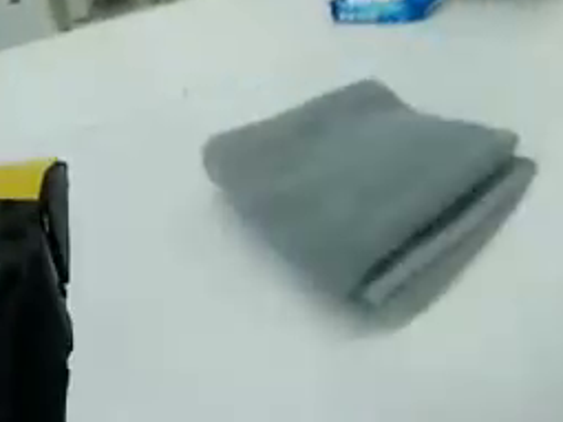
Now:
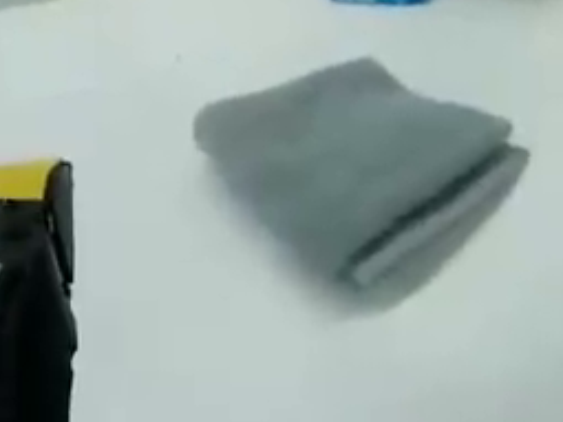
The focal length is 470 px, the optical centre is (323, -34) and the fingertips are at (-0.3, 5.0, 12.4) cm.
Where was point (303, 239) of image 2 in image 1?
[312, 262]
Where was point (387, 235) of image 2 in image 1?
[396, 254]
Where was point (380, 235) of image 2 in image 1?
[390, 255]
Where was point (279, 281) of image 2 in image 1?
[289, 303]
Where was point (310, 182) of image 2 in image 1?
[318, 206]
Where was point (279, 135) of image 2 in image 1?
[286, 162]
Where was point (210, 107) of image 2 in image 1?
[218, 136]
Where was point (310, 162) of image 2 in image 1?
[317, 186]
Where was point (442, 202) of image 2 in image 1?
[448, 221]
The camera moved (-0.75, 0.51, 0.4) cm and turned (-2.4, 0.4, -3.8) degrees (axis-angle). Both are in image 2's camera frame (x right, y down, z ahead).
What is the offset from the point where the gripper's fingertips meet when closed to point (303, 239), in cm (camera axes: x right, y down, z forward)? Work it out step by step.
Same point in image 1: (312, 262)
Lens distortion: too large to triangulate
Depth: about 23.3 cm
Right of the camera: about -1.1 cm
Down from the camera: about 15.5 cm
Offset = (right, down, depth) - fingertips = (-1.1, 15.5, 23.3) - (-0.3, 5.0, 12.4) = (-0.8, 10.5, 10.9) cm
Between the fingers? no
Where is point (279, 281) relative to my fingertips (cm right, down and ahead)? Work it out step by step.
Same point in image 1: (289, 303)
Lens distortion: too large to triangulate
Depth: about 23.0 cm
Right of the camera: about -2.6 cm
Down from the camera: about 18.5 cm
Offset = (right, down, depth) - fingertips = (-2.6, 18.5, 23.0) - (-0.3, 5.0, 12.4) = (-2.3, 13.5, 10.6) cm
Between the fingers? no
